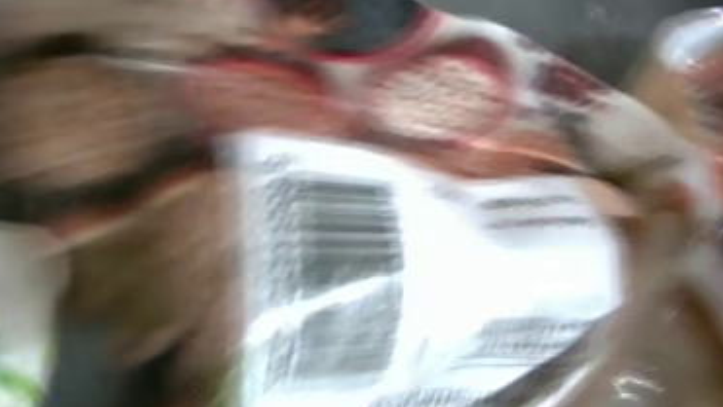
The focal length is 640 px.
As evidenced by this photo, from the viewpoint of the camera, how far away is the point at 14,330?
85 mm

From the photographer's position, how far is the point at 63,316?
0.282 feet

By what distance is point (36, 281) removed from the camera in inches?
3.40

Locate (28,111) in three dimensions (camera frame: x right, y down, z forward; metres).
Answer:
(-0.048, -0.013, 0.089)

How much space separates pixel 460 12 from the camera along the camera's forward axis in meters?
0.115

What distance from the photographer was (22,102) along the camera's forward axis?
8.9 centimetres

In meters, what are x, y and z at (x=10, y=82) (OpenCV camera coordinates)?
(-0.051, -0.018, 0.090)

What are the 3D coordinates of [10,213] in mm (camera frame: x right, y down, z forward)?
(-51, 1, 88)

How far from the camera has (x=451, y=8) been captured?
4.51 inches

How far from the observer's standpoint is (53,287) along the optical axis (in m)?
0.086

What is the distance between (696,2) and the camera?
0.121 m

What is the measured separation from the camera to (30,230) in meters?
0.088
